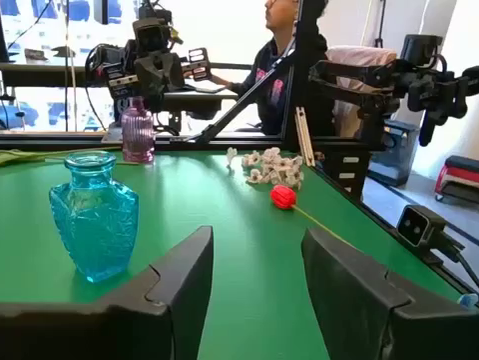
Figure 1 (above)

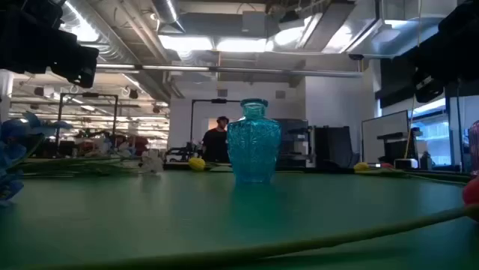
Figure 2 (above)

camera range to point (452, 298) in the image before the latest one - 37 cm
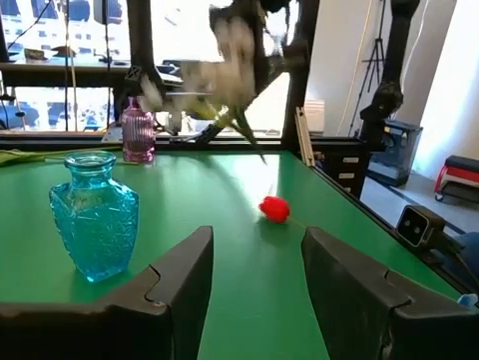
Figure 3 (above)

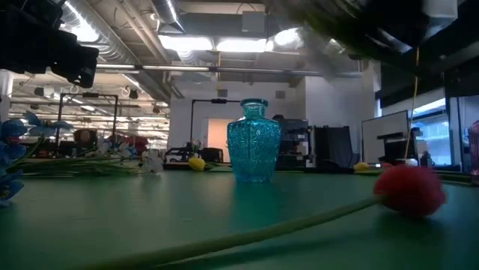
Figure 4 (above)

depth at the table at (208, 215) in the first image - 50 cm
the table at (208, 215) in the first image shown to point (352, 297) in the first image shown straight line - 44 cm
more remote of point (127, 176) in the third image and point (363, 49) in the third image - Point (363, 49) in the third image
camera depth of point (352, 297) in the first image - 7 cm
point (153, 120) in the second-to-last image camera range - 72 cm
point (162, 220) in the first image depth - 47 cm
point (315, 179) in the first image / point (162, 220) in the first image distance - 35 cm
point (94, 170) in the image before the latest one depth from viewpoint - 31 cm
